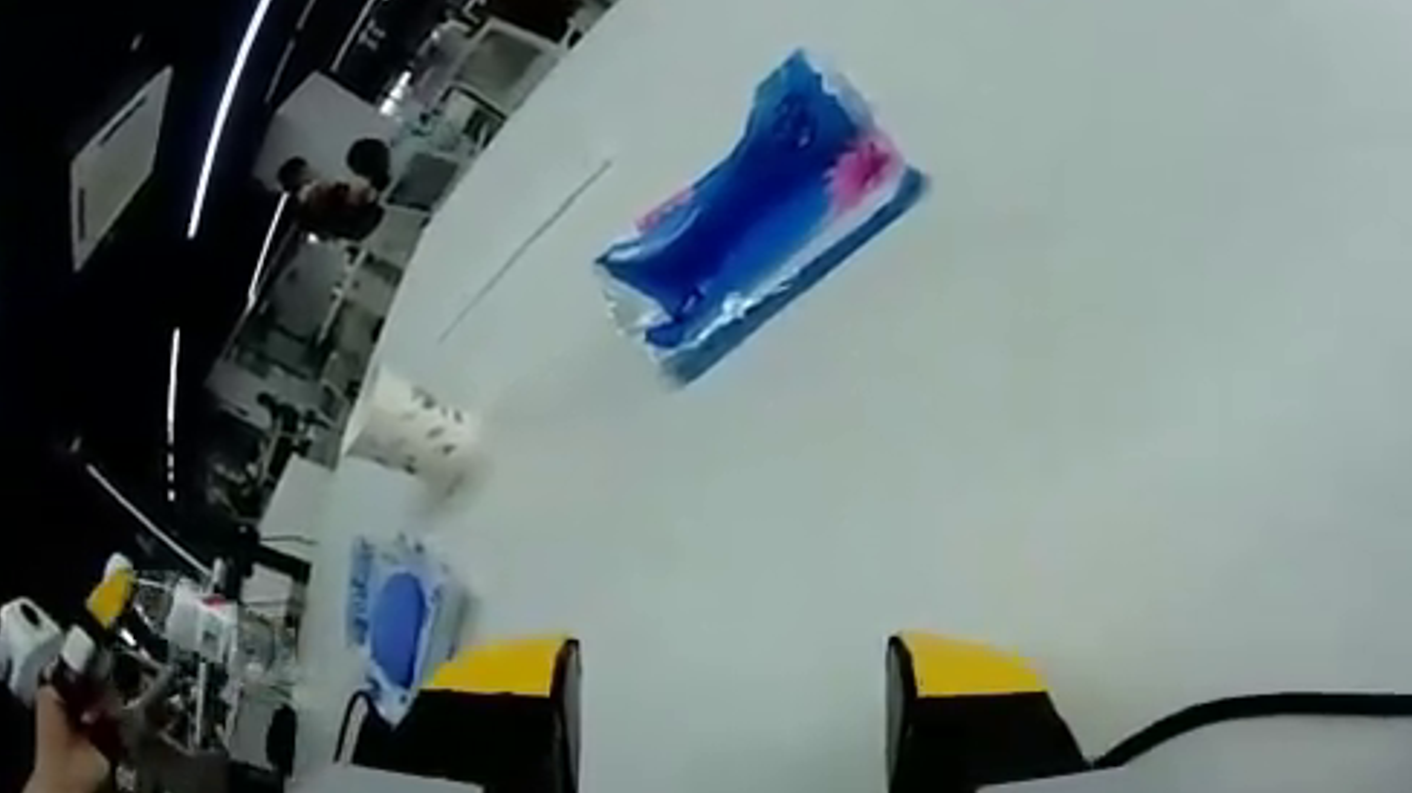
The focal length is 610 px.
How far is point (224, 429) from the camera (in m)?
4.30
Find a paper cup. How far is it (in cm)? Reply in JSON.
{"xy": [403, 429], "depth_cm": 35.1}
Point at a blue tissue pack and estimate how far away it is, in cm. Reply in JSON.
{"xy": [814, 180], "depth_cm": 23.4}
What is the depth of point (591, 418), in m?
0.29
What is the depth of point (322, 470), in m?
2.07
